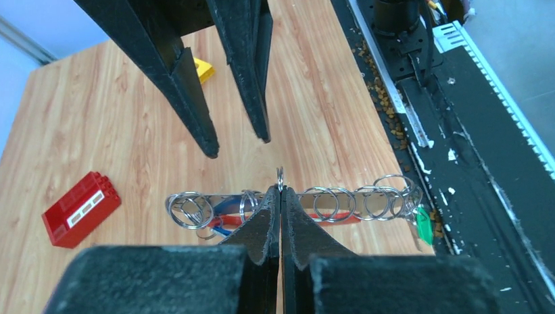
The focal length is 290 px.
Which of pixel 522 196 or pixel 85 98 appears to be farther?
pixel 85 98

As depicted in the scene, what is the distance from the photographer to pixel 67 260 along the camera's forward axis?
436mm

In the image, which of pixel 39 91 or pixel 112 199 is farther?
pixel 39 91

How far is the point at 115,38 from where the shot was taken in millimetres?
118

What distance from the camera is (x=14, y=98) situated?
2.165ft

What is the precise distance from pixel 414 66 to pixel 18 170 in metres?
0.71

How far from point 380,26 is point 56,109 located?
64.4cm

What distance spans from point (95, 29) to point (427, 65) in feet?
2.44

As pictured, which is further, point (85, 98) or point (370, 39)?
point (85, 98)

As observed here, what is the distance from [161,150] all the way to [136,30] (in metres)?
0.39

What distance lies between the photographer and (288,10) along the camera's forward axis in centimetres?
53.5

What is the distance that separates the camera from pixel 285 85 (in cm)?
45.9

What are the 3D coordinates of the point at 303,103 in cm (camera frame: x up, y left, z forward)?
(7.9, -3.8, 43.4)

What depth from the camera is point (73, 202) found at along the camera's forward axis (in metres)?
0.47

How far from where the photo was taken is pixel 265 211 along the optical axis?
0.11 m

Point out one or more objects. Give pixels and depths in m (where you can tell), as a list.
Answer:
- keyring [344, 204]
- key [424, 225]: 0.316 m

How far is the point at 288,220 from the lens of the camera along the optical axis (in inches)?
3.92

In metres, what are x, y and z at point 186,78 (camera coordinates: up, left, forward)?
(0.038, 0.045, 0.144)
